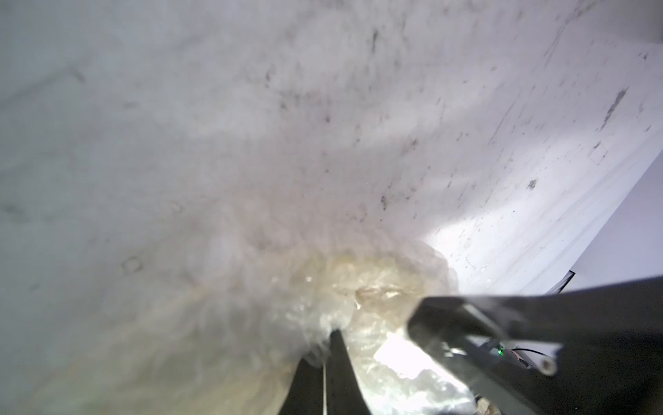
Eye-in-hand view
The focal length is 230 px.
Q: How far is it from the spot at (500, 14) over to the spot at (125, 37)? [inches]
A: about 3.6 inches
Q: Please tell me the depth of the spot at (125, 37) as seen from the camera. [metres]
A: about 0.037 metres
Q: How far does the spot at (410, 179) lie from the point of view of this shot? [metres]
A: about 0.089 metres
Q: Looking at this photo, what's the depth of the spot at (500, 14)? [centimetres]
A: about 6.7 centimetres
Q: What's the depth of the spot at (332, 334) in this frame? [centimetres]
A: about 8.5 centimetres
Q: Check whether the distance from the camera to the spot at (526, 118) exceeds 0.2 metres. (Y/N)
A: N
